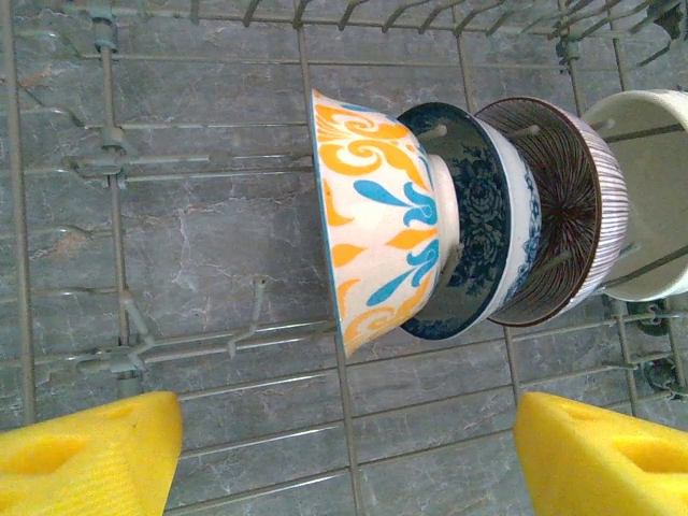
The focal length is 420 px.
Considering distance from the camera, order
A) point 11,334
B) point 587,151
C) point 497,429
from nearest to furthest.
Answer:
1. point 587,151
2. point 11,334
3. point 497,429

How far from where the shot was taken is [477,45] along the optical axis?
1.086 ft

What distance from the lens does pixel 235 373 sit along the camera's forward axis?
0.826ft

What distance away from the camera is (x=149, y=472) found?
0.081m

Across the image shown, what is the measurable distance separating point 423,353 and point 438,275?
11.9 cm

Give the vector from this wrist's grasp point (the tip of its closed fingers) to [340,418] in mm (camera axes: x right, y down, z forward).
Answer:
(-5, 68, 170)

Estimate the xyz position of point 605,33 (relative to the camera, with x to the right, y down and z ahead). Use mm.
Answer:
(213, -183, 345)

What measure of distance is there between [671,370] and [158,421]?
0.351 meters

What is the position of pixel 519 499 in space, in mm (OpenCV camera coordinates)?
(117, 168, 285)

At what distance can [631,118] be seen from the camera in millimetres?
229

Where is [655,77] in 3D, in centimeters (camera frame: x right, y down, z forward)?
(27.7, -15.9, 37.6)

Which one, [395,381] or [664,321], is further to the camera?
[664,321]

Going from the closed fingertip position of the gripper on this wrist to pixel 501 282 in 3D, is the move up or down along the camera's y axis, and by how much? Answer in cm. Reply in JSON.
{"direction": "up", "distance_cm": 2.4}

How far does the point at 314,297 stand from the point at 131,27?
20.8cm

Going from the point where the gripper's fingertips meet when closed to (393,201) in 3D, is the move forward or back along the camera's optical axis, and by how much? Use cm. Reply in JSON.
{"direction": "forward", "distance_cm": 5.7}

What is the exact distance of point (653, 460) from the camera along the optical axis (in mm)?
71

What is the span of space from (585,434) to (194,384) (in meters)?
0.223

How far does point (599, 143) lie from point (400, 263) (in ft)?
0.334

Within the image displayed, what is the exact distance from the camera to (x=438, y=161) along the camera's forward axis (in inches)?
7.03

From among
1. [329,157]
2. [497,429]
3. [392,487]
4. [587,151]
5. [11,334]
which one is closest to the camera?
[329,157]

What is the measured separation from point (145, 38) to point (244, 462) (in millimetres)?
271

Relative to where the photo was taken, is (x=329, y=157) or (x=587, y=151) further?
(x=587, y=151)

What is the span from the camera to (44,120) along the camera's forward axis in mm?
245

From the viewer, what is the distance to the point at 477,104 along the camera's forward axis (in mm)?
323

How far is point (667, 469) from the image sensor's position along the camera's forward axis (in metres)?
0.069

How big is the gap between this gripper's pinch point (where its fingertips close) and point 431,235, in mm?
85

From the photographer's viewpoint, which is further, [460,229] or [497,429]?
[497,429]
